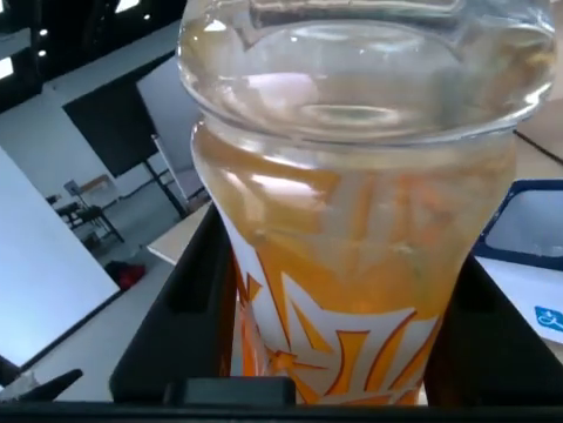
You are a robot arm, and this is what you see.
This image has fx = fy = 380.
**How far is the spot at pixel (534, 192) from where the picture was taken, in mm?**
319 mm

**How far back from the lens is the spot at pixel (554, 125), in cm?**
52.6 cm

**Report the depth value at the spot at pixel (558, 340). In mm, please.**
263 mm

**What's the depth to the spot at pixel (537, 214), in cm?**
29.9 cm

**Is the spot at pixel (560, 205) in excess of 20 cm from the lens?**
yes

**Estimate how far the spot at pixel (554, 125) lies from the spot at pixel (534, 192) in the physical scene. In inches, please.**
11.4 in

